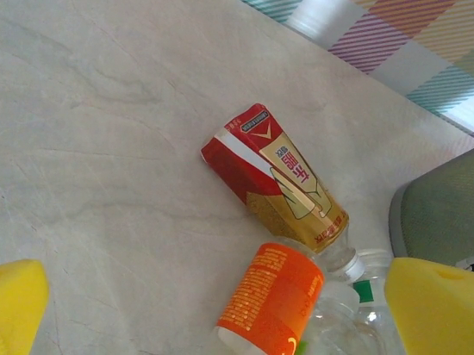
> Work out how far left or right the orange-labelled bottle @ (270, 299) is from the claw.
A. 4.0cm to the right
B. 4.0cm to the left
A
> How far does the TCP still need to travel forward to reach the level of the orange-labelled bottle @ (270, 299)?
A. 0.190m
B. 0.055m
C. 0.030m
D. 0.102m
D
